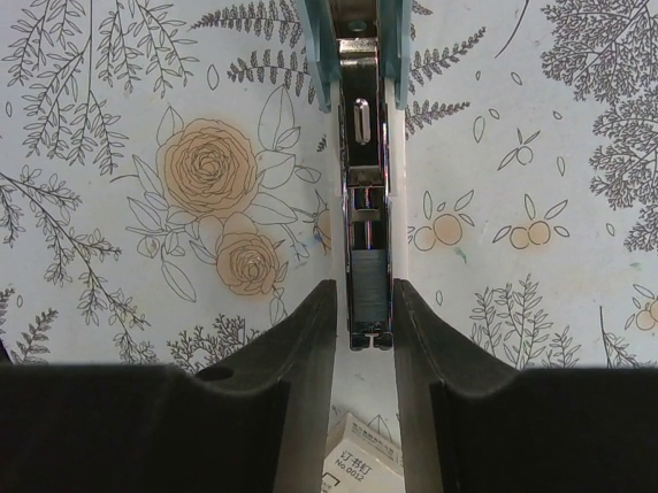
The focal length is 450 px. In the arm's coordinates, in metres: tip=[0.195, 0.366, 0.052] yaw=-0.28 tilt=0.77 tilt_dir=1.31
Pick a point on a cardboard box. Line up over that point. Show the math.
Cardboard box: at (364, 464)
Spot straight below the gripper: (365, 283)
Gap right in the image: about -0.002 m
Gap up in the image: about -0.074 m
Image right, in the arm's axes = (cos(yaw), sin(yaw)) = (cos(-0.28), sin(-0.28)) = (0.961, -0.276)
Image up, in the arm's axes = (-sin(yaw), cos(yaw)) = (0.276, 0.961)
Move = gap right * image right + gap up * image up = -0.002 * (0.961, -0.276) + (-0.074) * (0.276, 0.961) = (-0.022, -0.071) m
New position = tip + move = (0.195, 0.366) + (-0.022, -0.071) = (0.173, 0.295) m
Distance to move = sqrt((-0.022)^2 + (-0.071)^2) = 0.074 m
Lined up to begin with (within 0.02 m)? 0.074 >= 0.02, so no
